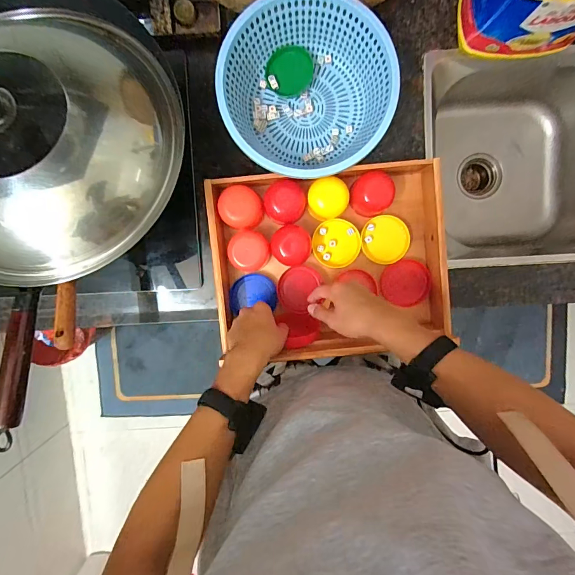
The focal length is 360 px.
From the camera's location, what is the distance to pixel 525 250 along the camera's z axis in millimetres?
817

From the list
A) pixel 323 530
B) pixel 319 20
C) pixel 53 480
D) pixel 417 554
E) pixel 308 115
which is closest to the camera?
pixel 417 554

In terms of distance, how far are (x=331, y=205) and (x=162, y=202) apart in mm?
279

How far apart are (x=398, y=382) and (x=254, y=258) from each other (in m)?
0.304

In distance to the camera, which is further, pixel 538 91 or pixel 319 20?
pixel 538 91

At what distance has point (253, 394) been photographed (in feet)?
2.126

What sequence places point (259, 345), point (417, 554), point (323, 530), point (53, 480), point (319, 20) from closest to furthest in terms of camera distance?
point (417, 554), point (323, 530), point (259, 345), point (319, 20), point (53, 480)

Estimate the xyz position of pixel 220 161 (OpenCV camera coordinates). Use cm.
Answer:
(-12.5, -23.9, 68.0)

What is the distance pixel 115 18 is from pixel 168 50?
0.087 m

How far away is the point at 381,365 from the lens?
26.46 inches

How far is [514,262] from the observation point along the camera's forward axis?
684 millimetres

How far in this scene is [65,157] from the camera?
432 millimetres

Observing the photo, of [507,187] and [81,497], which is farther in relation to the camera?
[81,497]

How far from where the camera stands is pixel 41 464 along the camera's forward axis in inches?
53.98

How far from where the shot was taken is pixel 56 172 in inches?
16.79

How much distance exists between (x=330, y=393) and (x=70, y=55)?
21.47 inches

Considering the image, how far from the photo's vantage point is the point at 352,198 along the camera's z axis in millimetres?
635

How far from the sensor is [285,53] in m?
0.617

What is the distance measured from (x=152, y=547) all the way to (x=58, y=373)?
4.539ft

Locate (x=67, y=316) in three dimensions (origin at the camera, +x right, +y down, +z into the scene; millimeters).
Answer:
(-277, 36, 466)

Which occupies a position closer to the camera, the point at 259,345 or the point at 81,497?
the point at 259,345

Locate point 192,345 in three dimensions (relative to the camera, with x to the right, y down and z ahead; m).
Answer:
(-0.411, 0.250, 1.598)

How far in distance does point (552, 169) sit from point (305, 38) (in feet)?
2.132
